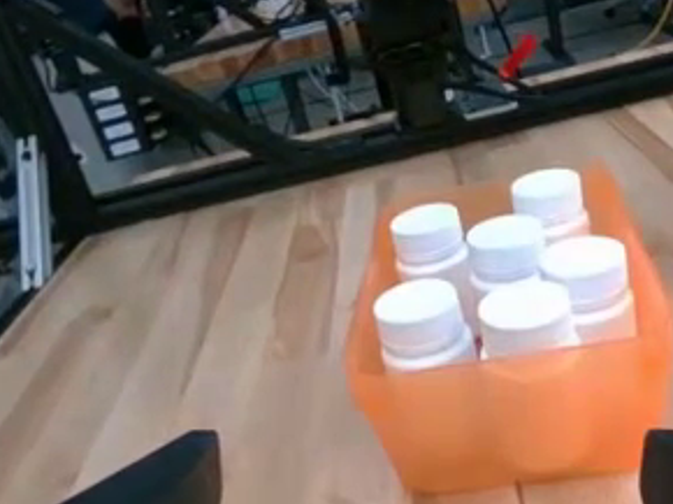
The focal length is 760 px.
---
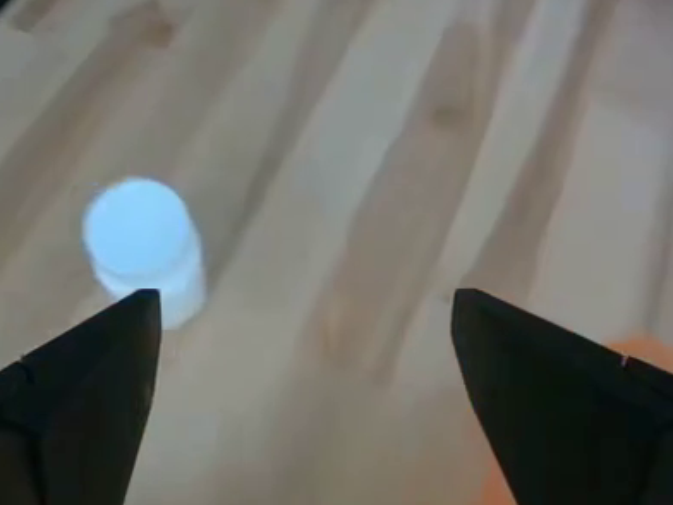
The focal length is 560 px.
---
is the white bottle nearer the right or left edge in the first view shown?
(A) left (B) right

(B)

